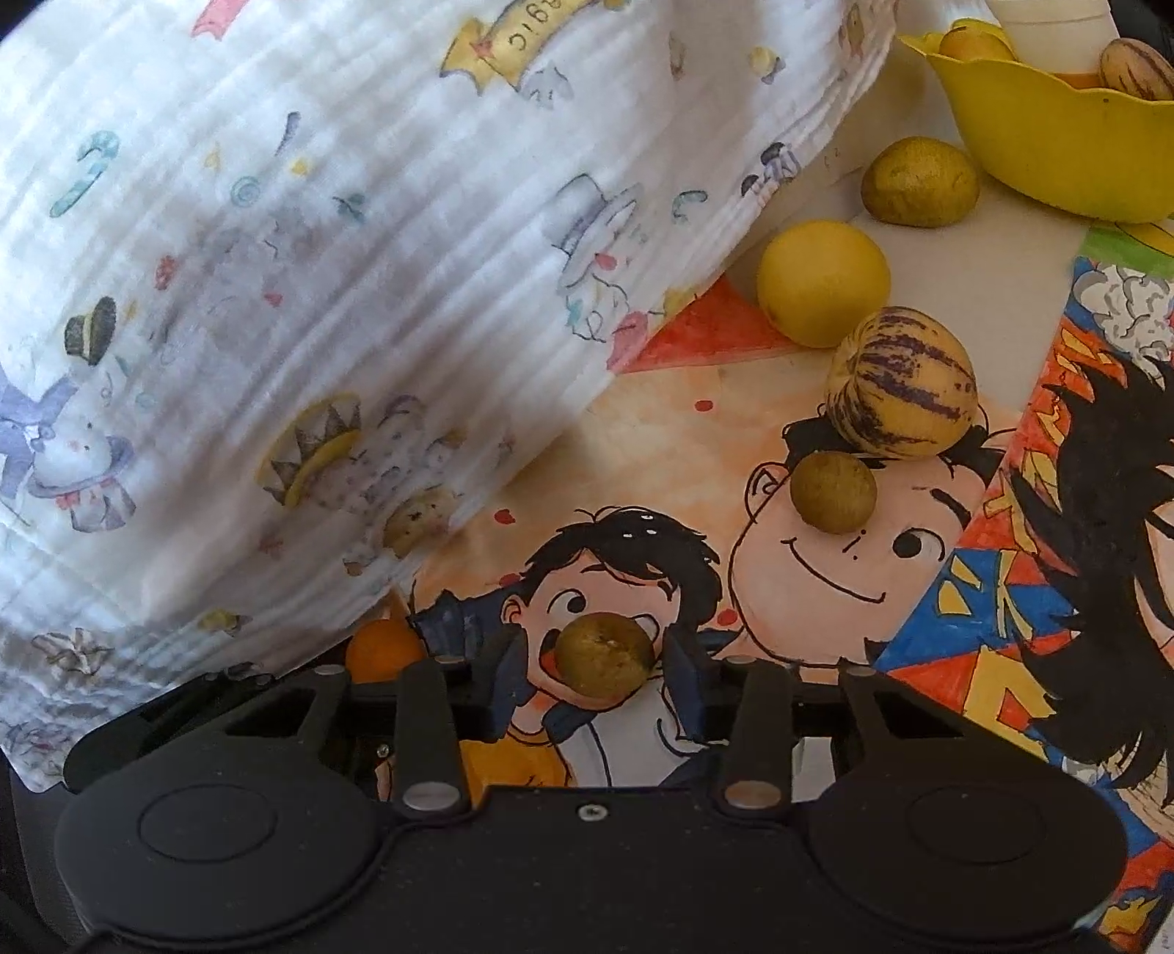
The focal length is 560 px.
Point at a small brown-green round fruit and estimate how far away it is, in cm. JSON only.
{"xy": [604, 654], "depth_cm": 15.2}
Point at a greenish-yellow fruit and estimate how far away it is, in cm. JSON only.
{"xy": [919, 189], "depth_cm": 21.4}
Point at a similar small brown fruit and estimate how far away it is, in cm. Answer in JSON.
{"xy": [833, 492], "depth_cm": 15.6}
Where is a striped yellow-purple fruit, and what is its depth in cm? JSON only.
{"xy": [902, 392], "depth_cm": 13.8}
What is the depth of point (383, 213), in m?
0.114
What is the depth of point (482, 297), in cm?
14.2
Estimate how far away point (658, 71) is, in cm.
13.5
